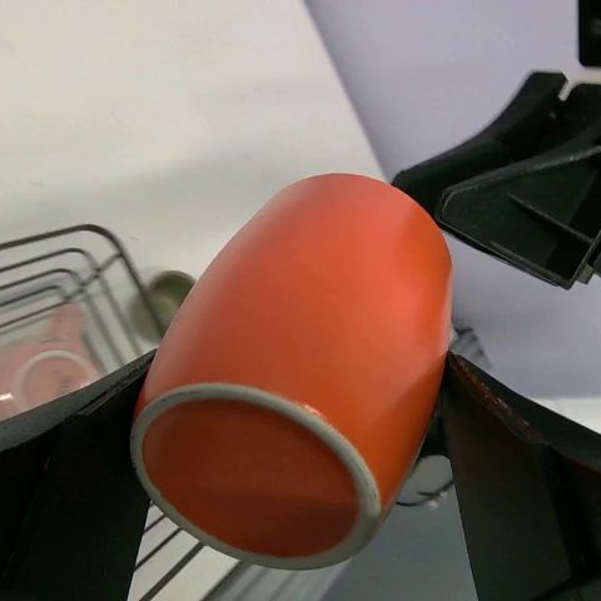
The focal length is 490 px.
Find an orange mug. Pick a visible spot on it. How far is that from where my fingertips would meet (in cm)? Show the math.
Where the fingertips would meet: at (307, 362), depth ~ 14.9 cm
Orange mug: at (286, 406), depth ~ 9.4 cm
Forward = object depth - fingertip depth = 9.4 - 14.9 = -5.5 cm
Right of the fingertips ~ -0.2 cm
Down from the fingertips ~ 0.2 cm
Distance = sqrt(forward**2 + right**2 + down**2) = sqrt((-5.5)**2 + (-0.2)**2 + 0.2**2) = 5.5 cm
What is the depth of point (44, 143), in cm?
46.6
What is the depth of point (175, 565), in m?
0.449
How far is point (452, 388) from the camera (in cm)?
13.1
